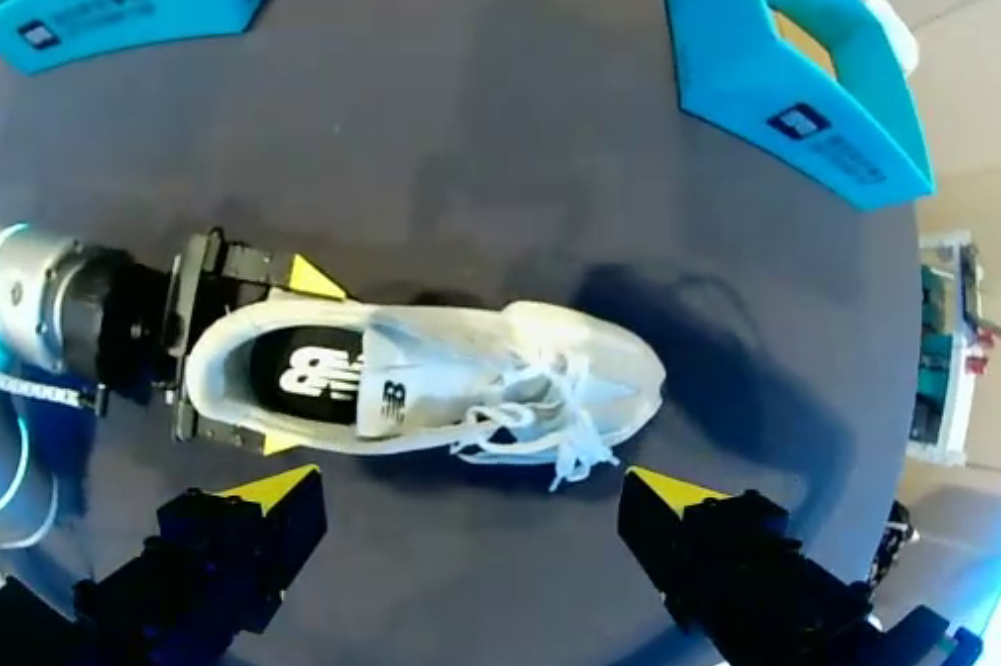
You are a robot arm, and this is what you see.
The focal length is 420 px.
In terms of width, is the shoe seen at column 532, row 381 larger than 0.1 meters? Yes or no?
no
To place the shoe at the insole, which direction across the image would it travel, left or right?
left
